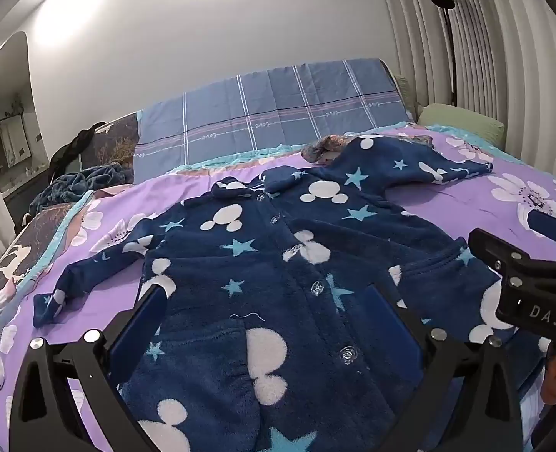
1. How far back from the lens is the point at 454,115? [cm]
85 centimetres.
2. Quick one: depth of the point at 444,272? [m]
0.22 metres.
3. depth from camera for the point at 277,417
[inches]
6 inches.
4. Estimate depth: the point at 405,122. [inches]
41 inches.
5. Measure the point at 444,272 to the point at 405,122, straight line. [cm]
113 centimetres.
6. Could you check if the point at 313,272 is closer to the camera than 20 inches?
Yes.
